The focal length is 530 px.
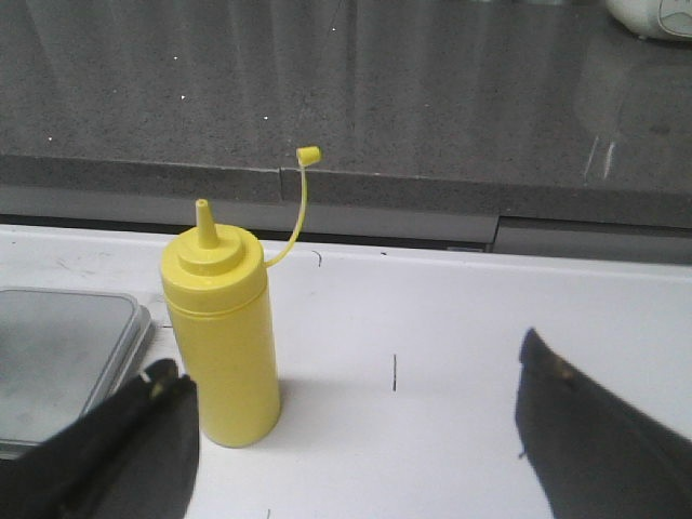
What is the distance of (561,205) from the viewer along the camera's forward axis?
521 millimetres

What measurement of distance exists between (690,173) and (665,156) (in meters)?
0.034

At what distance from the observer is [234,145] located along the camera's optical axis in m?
0.559

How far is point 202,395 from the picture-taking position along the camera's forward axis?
1.177 feet

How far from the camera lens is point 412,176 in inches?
20.33

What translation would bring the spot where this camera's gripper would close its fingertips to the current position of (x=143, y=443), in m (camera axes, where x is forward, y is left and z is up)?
(-0.026, 0.037, -0.001)

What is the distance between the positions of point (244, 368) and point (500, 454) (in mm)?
202

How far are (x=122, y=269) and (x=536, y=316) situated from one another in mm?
411

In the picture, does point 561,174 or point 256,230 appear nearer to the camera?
point 561,174

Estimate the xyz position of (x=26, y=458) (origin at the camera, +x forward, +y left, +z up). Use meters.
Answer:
(0.076, 0.045, -0.030)

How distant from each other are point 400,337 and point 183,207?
269 millimetres

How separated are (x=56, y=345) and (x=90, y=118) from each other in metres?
0.288

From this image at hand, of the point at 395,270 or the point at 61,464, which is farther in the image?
the point at 395,270

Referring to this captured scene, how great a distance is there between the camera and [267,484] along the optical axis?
37.4 cm

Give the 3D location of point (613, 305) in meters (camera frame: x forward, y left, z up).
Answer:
(0.518, -0.261, -0.056)

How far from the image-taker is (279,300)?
51.6 cm

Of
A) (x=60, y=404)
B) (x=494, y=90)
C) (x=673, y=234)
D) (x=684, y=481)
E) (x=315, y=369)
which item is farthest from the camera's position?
(x=494, y=90)

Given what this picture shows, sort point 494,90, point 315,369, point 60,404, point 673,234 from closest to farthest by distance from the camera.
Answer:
1. point 60,404
2. point 315,369
3. point 673,234
4. point 494,90

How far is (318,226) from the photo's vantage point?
581mm

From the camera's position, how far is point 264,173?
524mm

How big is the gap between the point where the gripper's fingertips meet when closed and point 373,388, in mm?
334

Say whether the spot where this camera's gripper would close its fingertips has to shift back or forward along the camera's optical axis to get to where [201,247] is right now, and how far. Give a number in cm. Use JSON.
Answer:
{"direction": "forward", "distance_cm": 18.8}

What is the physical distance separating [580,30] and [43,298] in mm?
851

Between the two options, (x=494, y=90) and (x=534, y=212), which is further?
(x=494, y=90)

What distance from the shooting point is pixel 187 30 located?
82.8 centimetres

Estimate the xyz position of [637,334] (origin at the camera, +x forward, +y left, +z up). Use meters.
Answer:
(0.489, -0.268, -0.080)

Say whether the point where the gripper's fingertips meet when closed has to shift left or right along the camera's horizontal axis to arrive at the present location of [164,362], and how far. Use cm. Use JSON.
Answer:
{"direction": "left", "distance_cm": 3.9}
